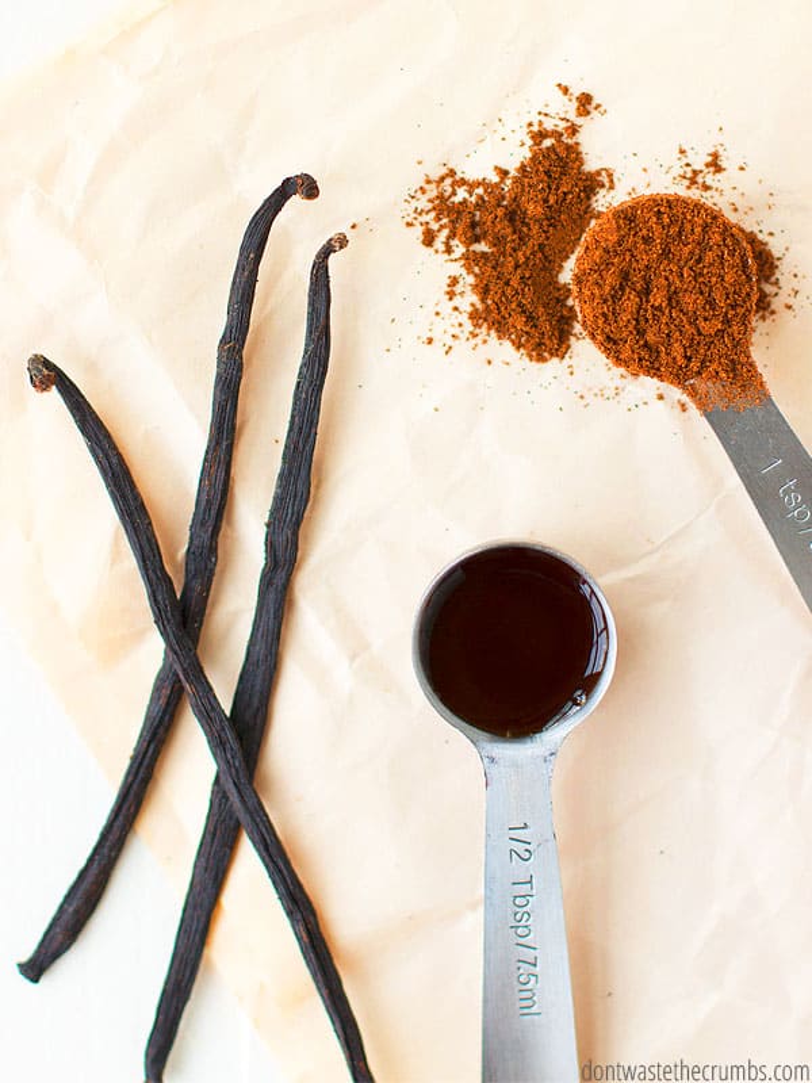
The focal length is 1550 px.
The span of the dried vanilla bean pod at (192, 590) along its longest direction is 149 millimeters.
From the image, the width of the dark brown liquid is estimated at 32 millimeters.
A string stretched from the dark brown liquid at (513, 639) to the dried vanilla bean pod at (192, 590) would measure 58 millimeters.
